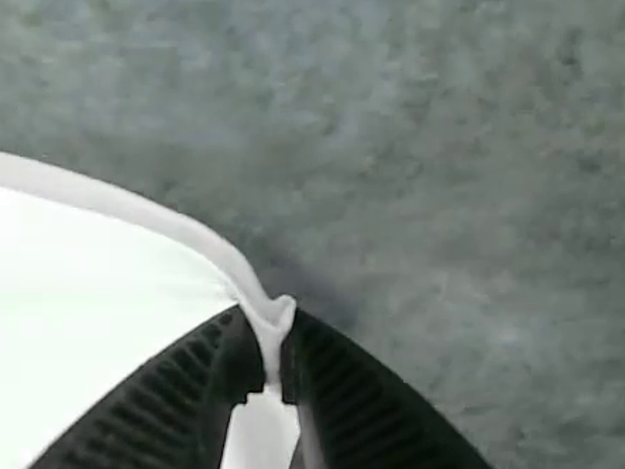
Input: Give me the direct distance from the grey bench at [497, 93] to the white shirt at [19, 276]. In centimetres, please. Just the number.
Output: 10.1
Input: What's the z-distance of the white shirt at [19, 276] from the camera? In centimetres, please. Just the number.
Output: 13.0
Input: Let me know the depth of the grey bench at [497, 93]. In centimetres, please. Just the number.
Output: 11.9
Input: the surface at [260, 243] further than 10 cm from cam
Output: Yes
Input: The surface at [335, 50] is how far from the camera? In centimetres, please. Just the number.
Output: 11.7
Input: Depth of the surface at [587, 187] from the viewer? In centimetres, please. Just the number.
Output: 12.6
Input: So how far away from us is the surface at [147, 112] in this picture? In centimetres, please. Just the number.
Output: 12.1
